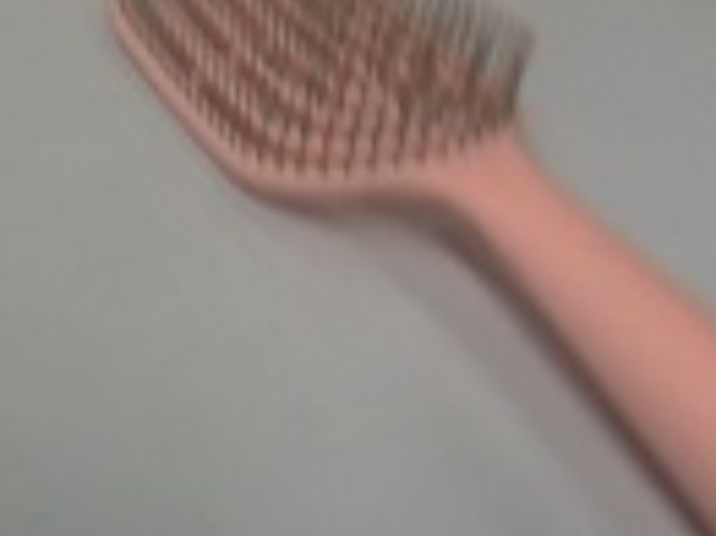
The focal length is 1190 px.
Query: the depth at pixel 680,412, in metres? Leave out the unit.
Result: 0.208
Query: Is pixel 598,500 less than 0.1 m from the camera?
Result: no
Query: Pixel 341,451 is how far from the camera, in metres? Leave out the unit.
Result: 0.216
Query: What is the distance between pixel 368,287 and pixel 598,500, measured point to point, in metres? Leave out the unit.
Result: 0.061
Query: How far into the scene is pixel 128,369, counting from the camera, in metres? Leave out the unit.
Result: 0.221
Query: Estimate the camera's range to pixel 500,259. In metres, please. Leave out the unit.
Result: 0.237
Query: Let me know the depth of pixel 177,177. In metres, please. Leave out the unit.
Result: 0.259
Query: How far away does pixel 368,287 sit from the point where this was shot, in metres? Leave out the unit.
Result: 0.245
